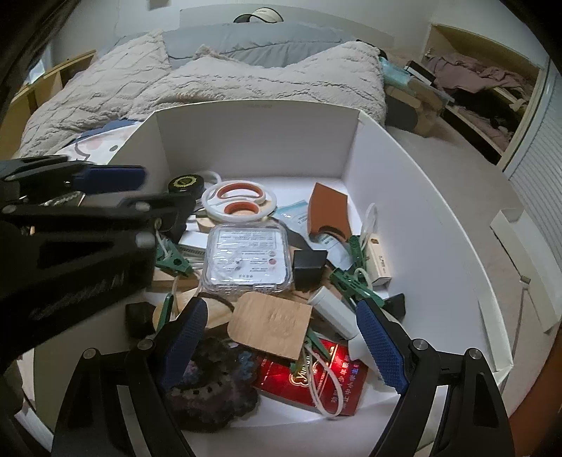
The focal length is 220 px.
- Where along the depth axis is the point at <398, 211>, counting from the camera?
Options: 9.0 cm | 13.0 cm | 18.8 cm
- 18.8 cm
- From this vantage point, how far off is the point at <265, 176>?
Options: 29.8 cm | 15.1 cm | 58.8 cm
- 29.8 cm
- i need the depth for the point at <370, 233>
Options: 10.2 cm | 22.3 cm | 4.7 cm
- 22.3 cm
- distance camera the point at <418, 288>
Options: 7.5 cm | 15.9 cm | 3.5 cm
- 15.9 cm
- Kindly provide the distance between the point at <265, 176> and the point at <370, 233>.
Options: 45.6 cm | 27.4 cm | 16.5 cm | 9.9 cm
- 16.5 cm
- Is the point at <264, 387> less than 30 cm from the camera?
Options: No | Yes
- Yes
